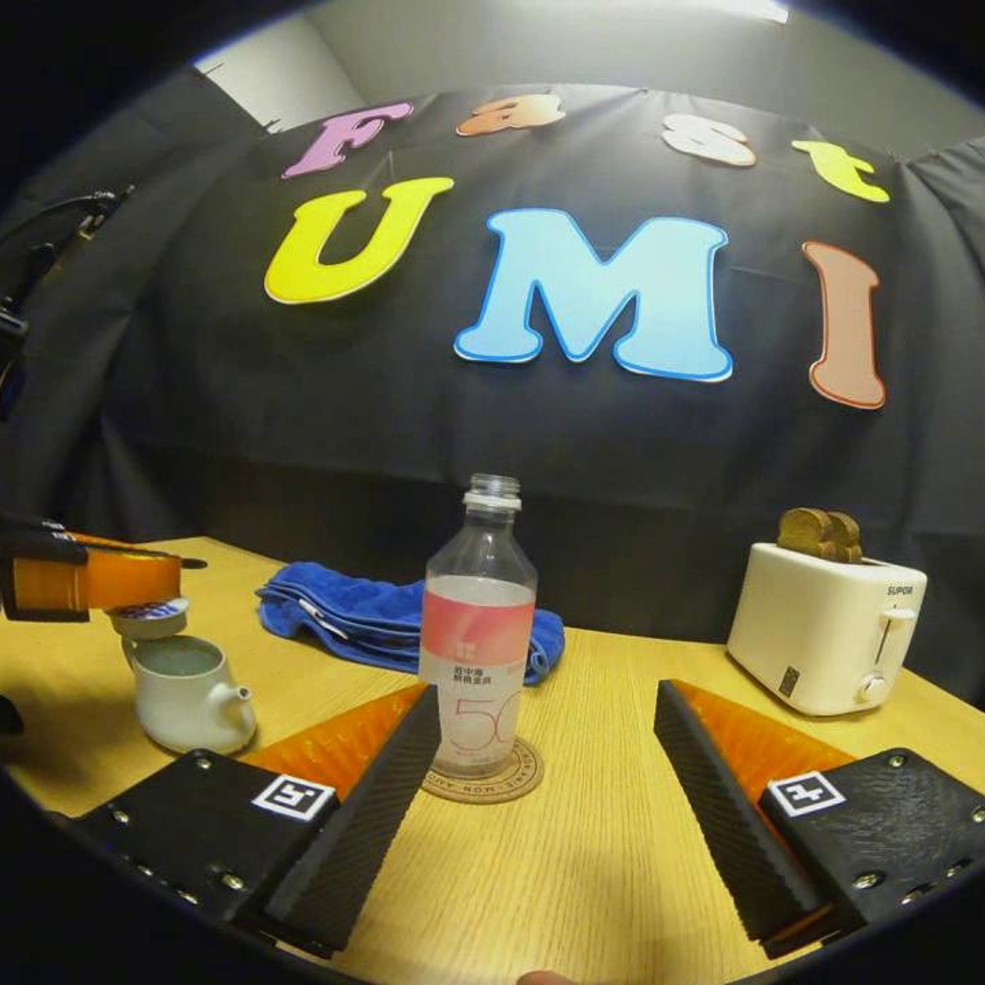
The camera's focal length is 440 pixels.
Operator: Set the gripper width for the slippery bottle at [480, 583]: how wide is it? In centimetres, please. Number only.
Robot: 5.4
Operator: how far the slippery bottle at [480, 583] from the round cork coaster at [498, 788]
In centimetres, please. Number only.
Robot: 14.9
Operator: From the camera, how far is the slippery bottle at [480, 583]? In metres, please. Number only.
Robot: 0.207
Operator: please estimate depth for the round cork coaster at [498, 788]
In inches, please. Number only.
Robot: 8.2
